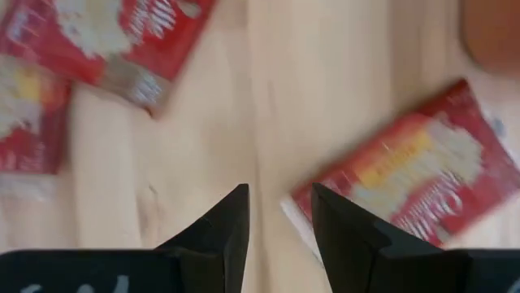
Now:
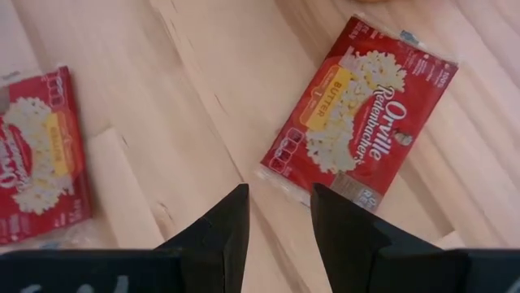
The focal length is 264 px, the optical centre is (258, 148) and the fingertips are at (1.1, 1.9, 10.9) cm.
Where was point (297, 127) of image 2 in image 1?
[347, 173]
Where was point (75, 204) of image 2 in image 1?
[36, 149]
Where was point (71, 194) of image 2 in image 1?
[34, 133]
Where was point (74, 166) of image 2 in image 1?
[51, 97]
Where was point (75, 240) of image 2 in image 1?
[20, 194]
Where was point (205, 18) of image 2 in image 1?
out of view
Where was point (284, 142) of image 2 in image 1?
[326, 183]
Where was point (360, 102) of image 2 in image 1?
[423, 179]
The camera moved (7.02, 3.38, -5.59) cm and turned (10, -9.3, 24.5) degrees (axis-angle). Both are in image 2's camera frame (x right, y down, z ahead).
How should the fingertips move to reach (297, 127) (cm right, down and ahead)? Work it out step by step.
In image 1: (347, 173)
Lens distortion: small
Without the rotation = (347, 173) rotated by (-10, 9.3, -24.5) degrees = (412, 170)
Disparity in x = 412 − 297 = 115 px
Pixels from centre = 412 − 258 = 154 px
Depth = (focal length × move right − pixels from centre × move ahead) / disparity = (264 × 7.02 − 154 × (-5.59)) / 115 = (1853.28 − (-860.86)) / 115 = 2714.14 / 115 = 23.6 cm
Right of the camera = (x − centre x) × depth / focal length = (297 − 258) × 23.6 / 264 = 3.5 cm
Down from the camera = (y − centre y) × depth / focal length = (127 − 148) × 23.6 / 264 = -1.9 cm
From the fingertips = (right, down, depth) − fingertips = (3.5, -1.9, 23.6) − (1.1, 1.9, 10.9) = (2.4, -3.8, 12.7) cm
Between the fingers? no
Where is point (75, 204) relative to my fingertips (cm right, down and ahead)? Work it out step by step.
In image 1: (36, 149)
Lens distortion: small
Without the rotation = (36, 149) rotated by (-10, 9.3, -24.5) degrees = (120, 270)
Disparity in y = 270 − 204 = 66 px
Pixels from centre = 270 − 148 = 122 px
Depth = (focal length × move down − pixels from centre × move ahead) / disparity = (264 × 3.38 − 122 × (-5.59)) / 66 = (892.32 − (-681.98)) / 66 = 1574.3 / 66 = 23.9 cm
Right of the camera ≈ -16.9 cm
Down from the camera ≈ 5.1 cm
From the fingertips = (right, down, depth) − fingertips = (-16.9, 5.1, 23.9) − (1.1, 1.9, 10.9) = (-18.0, 3.2, 13.0) cm
Between the fingers? no
